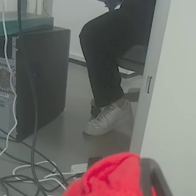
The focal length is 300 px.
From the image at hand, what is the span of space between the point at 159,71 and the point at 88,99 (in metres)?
1.50

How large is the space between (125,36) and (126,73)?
23.0 centimetres

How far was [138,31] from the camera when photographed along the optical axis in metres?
1.55

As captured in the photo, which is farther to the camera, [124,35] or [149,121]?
[124,35]

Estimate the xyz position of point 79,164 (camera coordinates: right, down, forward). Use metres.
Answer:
(-0.082, 0.286, 1.309)

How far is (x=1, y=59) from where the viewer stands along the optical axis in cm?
125.3

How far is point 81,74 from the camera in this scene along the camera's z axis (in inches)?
105.11

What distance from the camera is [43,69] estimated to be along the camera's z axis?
145.5cm

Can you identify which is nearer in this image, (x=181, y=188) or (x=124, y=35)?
(x=181, y=188)

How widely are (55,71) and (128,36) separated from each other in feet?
1.31

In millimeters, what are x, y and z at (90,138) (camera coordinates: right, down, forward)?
(-40, 206, 1558)

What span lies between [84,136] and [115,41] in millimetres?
495

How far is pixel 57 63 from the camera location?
1.59 m

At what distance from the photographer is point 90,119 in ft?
5.82

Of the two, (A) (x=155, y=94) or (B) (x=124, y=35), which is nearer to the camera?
(A) (x=155, y=94)

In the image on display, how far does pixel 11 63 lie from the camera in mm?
1238

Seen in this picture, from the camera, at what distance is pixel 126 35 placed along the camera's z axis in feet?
5.02

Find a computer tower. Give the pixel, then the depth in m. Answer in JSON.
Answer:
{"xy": [35, 78], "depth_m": 1.389}
